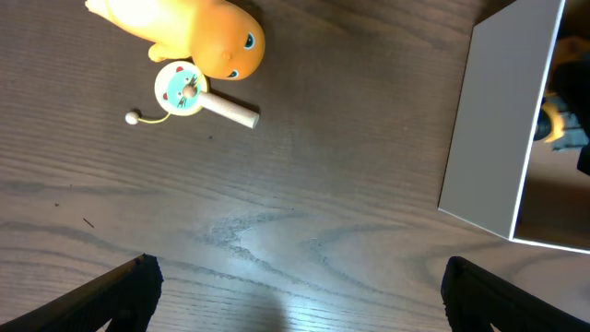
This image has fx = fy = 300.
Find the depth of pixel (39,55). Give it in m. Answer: About 0.280 m.
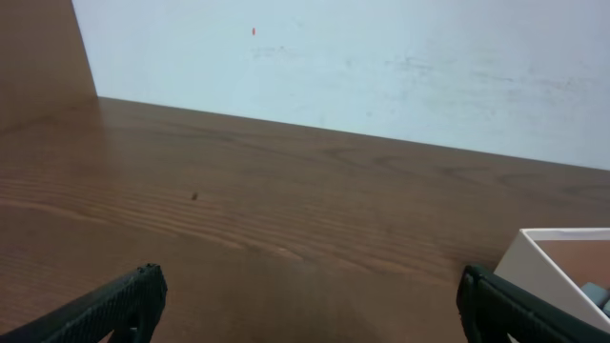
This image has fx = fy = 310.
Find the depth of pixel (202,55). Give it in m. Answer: About 0.584 m.
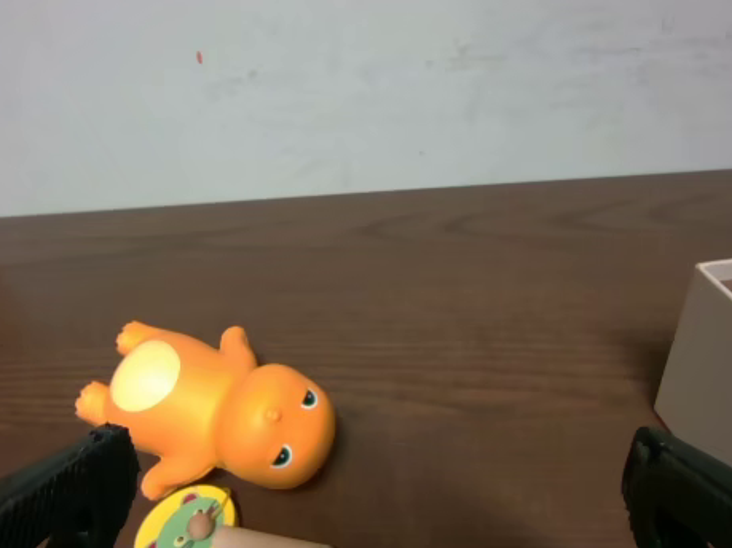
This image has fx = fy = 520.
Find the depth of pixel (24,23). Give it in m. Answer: About 0.531 m.
